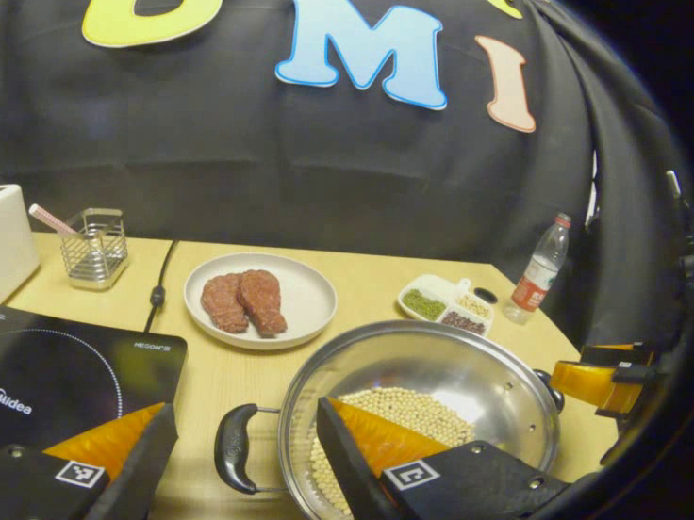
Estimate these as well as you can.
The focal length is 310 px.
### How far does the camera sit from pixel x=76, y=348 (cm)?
17.9 centimetres from the camera.

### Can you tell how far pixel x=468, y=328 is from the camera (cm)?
The camera is 44.0 centimetres from pixel x=468, y=328.

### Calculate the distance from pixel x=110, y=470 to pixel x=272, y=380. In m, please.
0.249 metres

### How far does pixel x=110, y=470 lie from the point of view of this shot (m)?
0.055 metres or so.

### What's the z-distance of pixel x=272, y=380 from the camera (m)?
About 0.296 metres.

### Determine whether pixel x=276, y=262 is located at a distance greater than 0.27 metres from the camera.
yes

